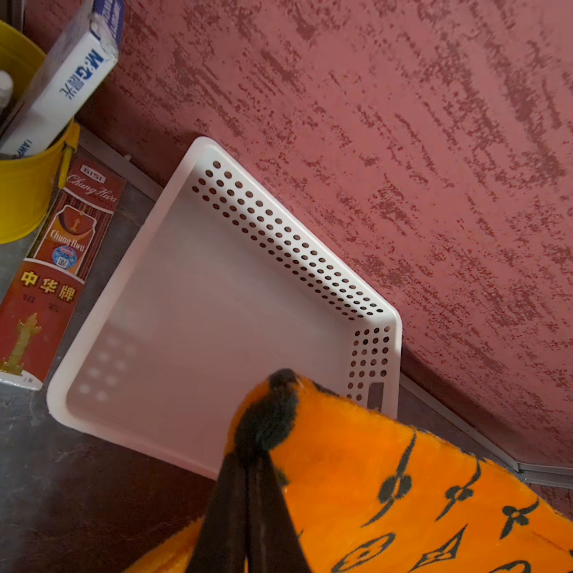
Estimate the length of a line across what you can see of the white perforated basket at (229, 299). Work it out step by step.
Real size ≈ 25.7 cm
Edges: (181, 466), (317, 239)
Size in the image = sqrt((317 - 181)^2 + (466 - 239)^2) = 265 px
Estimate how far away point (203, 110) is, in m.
0.29
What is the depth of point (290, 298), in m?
0.43
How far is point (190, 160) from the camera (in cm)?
28.9
